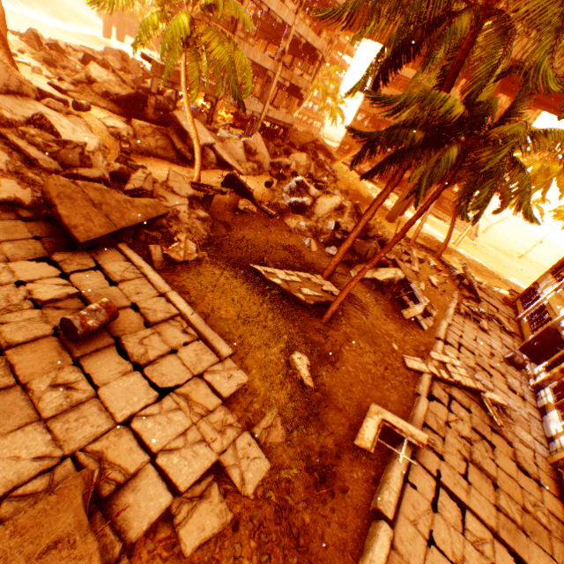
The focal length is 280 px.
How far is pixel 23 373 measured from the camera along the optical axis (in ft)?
16.5

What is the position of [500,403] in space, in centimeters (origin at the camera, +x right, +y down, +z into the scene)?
(912, 505, 1174)

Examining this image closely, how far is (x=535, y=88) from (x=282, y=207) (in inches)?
533

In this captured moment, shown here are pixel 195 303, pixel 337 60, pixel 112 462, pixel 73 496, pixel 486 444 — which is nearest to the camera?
pixel 73 496

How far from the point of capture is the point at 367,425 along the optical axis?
8281 mm

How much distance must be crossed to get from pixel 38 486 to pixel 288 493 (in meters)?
4.41

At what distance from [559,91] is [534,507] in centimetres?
1117

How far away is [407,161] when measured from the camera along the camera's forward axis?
8.77m

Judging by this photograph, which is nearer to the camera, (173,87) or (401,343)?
(401,343)

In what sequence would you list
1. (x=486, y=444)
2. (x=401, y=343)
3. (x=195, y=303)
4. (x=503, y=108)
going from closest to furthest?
(x=195, y=303)
(x=486, y=444)
(x=401, y=343)
(x=503, y=108)

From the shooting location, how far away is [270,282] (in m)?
11.3

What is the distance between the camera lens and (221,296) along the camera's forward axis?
9070mm

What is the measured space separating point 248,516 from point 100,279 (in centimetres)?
643

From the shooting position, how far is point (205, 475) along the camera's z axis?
5188mm

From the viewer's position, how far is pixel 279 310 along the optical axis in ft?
33.2

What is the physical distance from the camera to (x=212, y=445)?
5410 millimetres

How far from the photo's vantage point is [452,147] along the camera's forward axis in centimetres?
654

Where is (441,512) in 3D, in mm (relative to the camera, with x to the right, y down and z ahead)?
(4078, 5909, 7230)

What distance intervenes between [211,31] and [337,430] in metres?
15.2

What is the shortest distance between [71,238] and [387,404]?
10.8 metres

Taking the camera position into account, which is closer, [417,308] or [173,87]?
[417,308]

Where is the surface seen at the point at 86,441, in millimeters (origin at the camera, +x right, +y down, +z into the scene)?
(-3264, 2659, 4715)

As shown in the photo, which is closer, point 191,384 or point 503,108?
point 191,384
